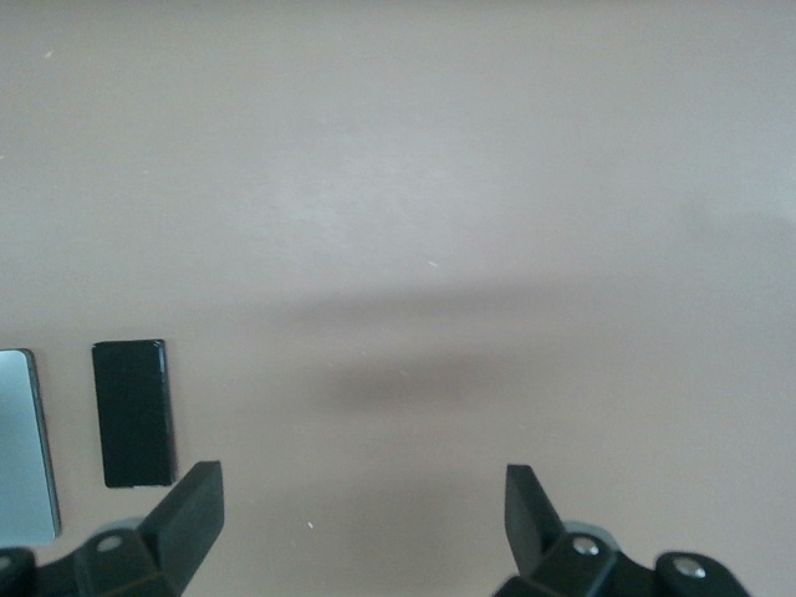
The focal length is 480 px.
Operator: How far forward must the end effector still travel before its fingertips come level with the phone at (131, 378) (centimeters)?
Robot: ~33.6 centimeters
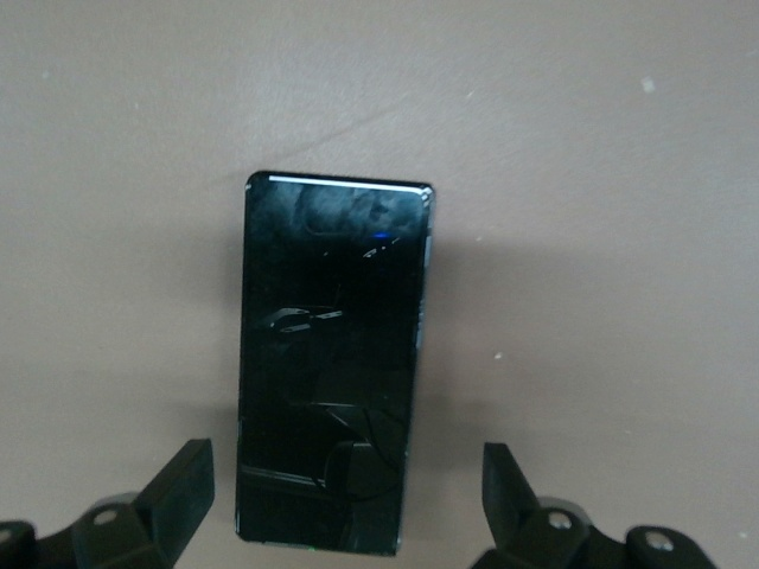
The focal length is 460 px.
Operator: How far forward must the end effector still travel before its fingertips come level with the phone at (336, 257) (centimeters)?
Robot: ~2.1 centimeters
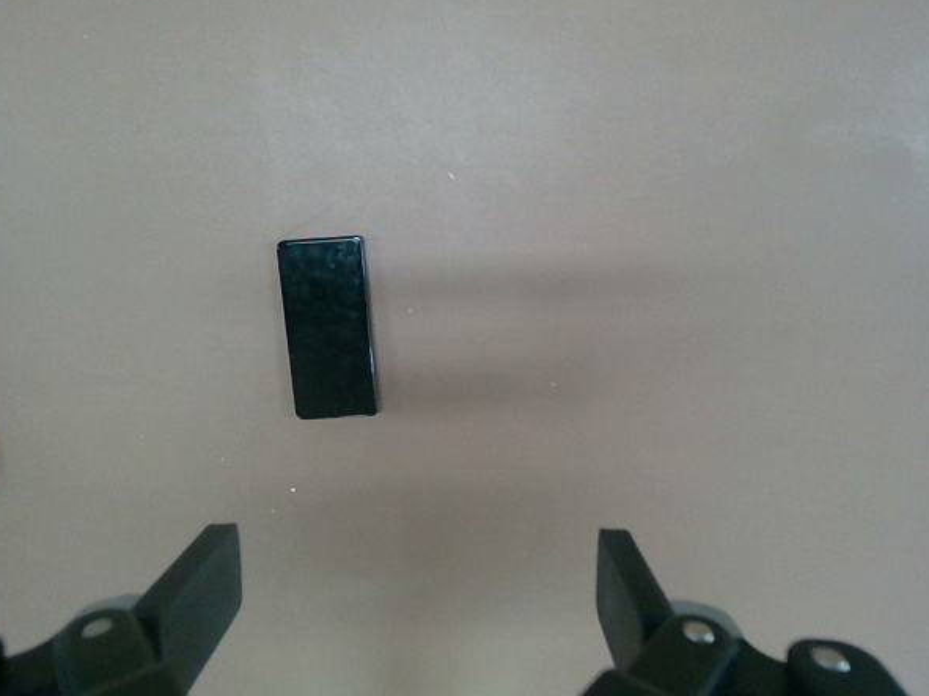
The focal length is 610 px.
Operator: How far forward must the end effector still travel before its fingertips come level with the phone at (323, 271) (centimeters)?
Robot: ~36.2 centimeters
